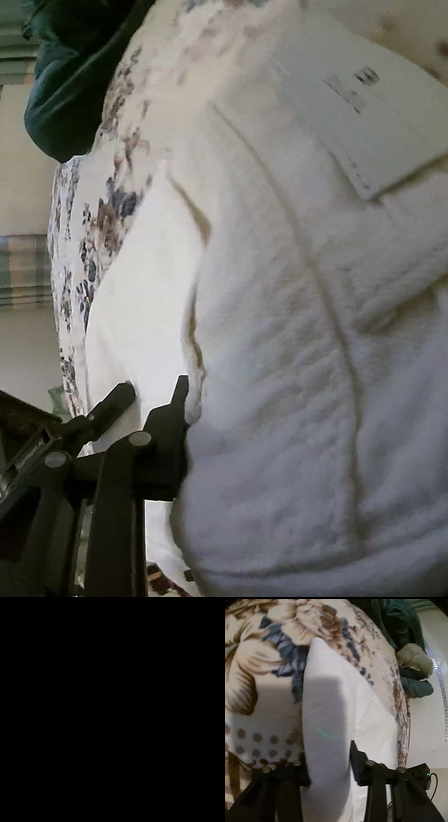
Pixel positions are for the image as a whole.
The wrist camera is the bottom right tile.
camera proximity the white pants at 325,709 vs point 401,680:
the white pants at 325,709
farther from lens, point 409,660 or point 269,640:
point 409,660
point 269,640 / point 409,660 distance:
704 mm
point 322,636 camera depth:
160 mm
